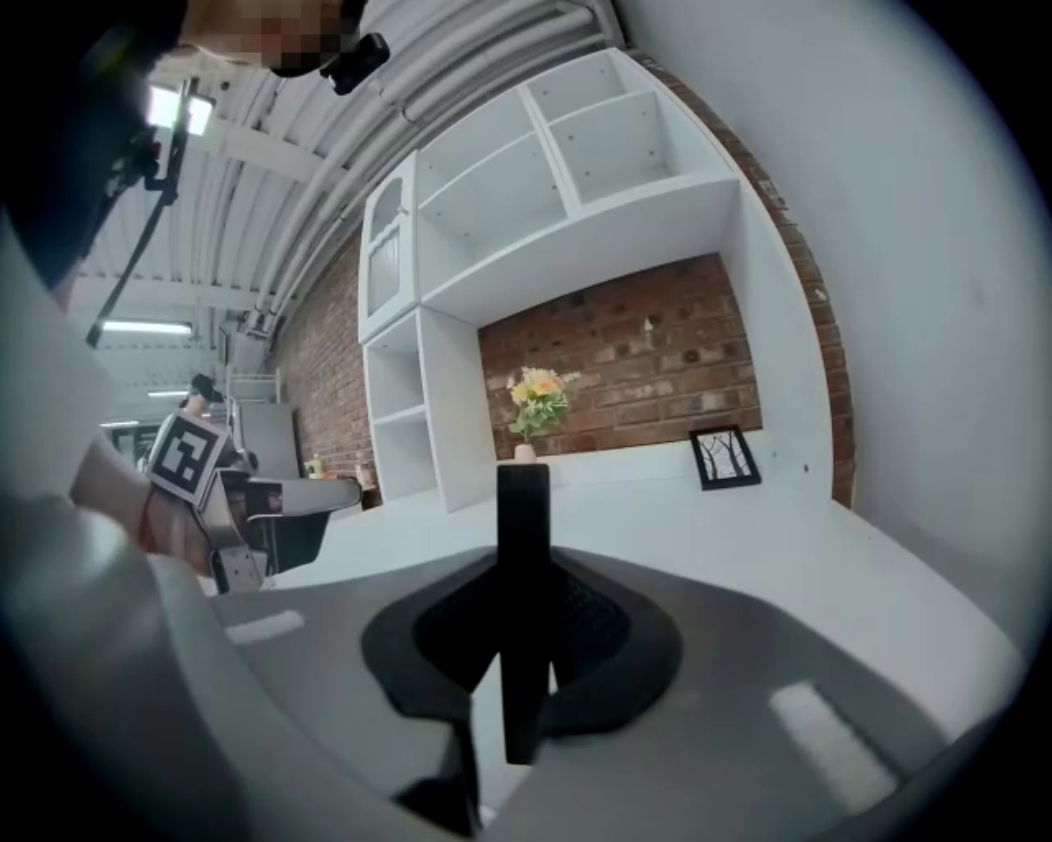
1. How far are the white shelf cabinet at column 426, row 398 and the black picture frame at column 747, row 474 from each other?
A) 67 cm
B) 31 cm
A)
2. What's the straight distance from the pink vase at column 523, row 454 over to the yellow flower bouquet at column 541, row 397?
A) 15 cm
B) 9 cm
A)
